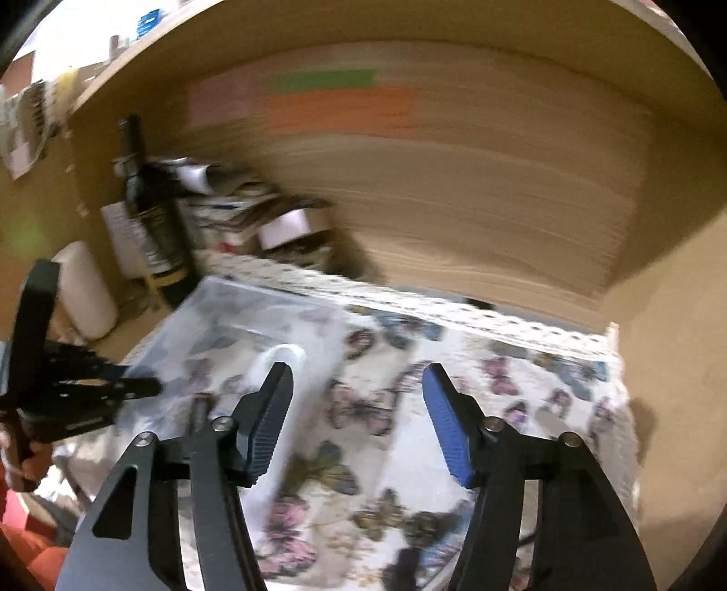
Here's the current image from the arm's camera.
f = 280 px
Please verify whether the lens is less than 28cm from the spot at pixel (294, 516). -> Yes
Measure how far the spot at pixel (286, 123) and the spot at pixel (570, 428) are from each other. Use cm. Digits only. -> 51.9
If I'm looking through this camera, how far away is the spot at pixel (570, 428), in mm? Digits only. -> 212
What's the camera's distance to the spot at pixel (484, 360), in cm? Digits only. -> 28.9
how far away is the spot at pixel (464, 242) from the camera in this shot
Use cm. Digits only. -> 35.5
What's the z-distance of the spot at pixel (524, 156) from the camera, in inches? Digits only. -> 10.0
